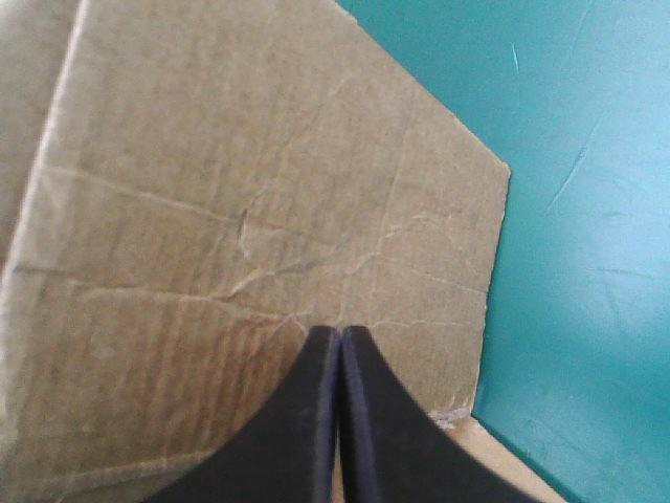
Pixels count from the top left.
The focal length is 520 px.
(1) How far into the scene is point 271,204, counting from the camera?
Solution: 11.3 cm
(2) How far from the camera would you say point 79,393 is?
Solution: 8.6 cm
(3) How much farther from the camera is point 572,400 than point 195,413?
Solution: 9.3 cm
(4) Point 598,181 or point 434,154, which one's closer?
Solution: point 434,154
(5) From where this photo was taken, how far away is point 513,340?
Solution: 21.2 cm
(6) What is the direct line distance between point 598,181 and point 195,413?
Solution: 17.1 cm
